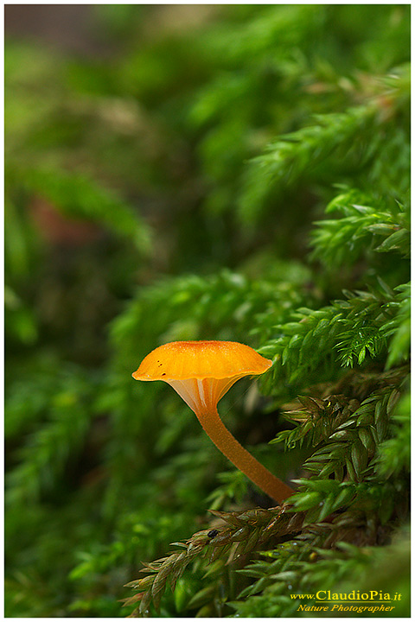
Need the mushroom at pixel (208, 388)'s length.
[A] 7 cm [B] 3 cm [C] 2 cm
Answer: [C]
Could you estimate how far the mushroom stem is from the camera?
[A] 5 cm [B] 7 cm
Answer: [B]
How far from the camera would you say the mushroom at pixel (208, 388) is?
[A] 7 cm [B] 24 cm [C] 45 cm [D] 13 cm
Answer: [A]
